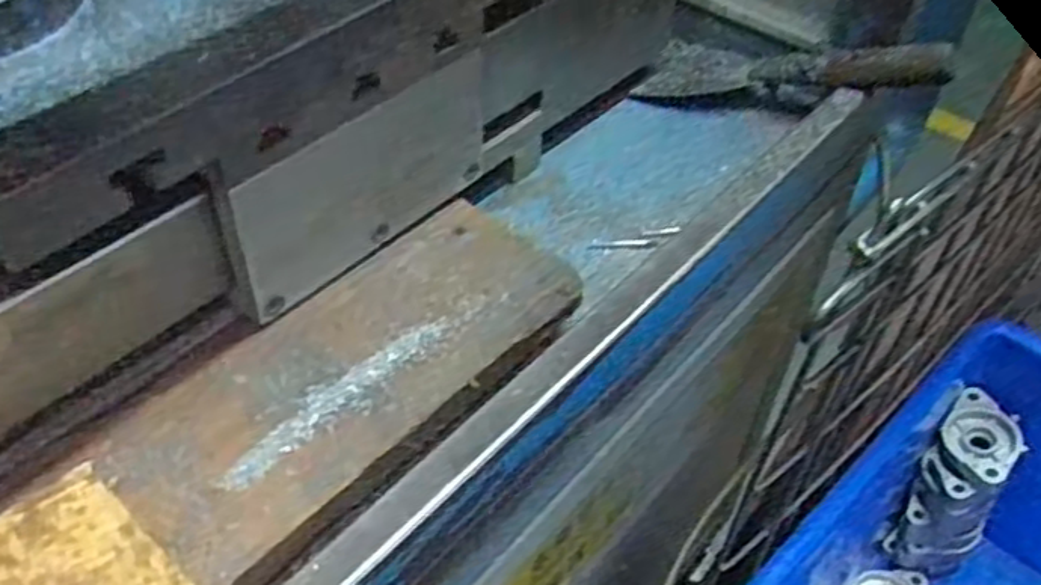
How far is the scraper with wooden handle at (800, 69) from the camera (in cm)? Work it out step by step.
Opposite edges: (656, 67), (951, 67)
True span ≈ 22.4 cm
Apparent span = 951 - 656 = 295 px
Focal length ≈ 930 px
Depth = focal length · true span / apparent span = 930 · 22.4 / 295 = 70.6 cm
